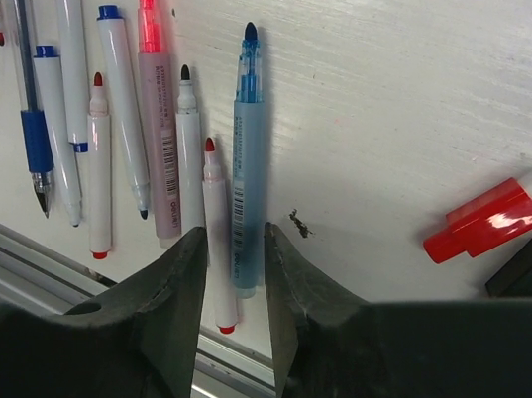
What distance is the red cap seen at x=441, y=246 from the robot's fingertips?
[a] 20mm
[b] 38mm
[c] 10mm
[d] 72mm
d

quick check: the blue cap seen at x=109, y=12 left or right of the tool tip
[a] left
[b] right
a

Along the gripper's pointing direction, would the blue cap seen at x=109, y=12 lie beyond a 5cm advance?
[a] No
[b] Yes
b

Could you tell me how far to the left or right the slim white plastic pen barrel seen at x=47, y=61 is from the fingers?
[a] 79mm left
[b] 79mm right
a

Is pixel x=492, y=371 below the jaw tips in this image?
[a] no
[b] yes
b

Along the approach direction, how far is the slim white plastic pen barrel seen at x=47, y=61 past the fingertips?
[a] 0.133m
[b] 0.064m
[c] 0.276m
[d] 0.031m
b

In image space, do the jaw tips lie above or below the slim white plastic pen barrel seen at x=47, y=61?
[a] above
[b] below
b

